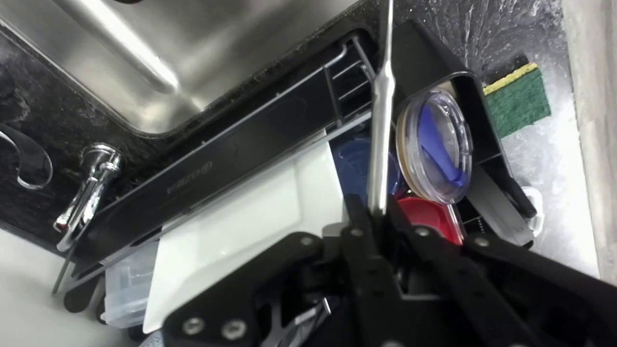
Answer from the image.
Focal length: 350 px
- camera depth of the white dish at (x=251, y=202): 30 cm
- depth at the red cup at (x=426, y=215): 32 cm
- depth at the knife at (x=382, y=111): 14 cm
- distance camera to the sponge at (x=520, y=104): 44 cm
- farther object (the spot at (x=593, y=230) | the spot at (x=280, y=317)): the spot at (x=593, y=230)
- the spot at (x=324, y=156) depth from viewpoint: 27 cm
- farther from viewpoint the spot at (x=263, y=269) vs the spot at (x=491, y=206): the spot at (x=491, y=206)
